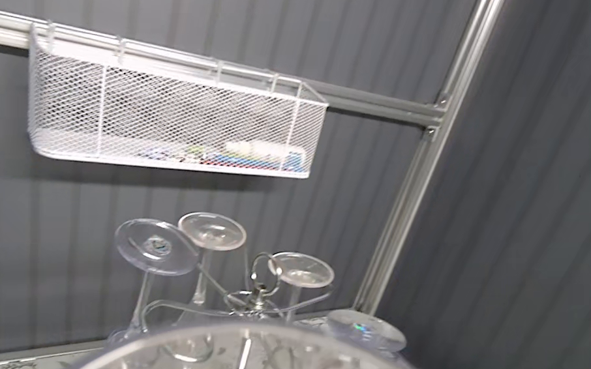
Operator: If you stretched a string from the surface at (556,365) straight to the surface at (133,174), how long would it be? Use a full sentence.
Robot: Measured point to point, the surface at (556,365) and the surface at (133,174) are 30.5 inches apart.
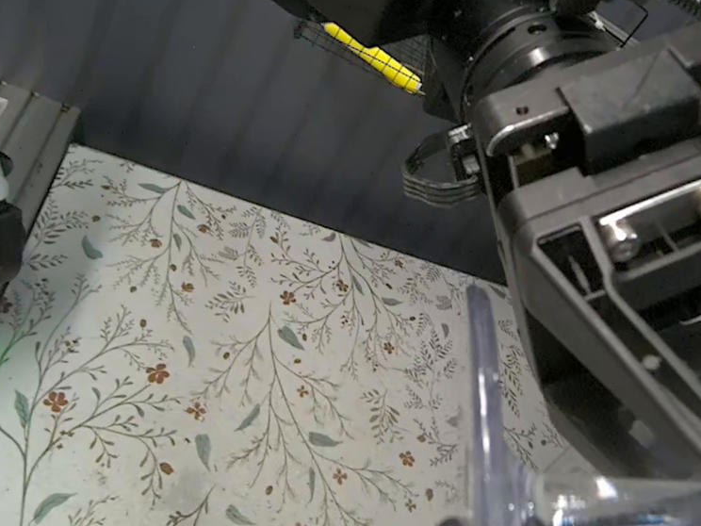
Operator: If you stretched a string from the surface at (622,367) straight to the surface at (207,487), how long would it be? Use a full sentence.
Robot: Measured point to point, the surface at (622,367) and the surface at (207,487) are 20.2 inches apart.
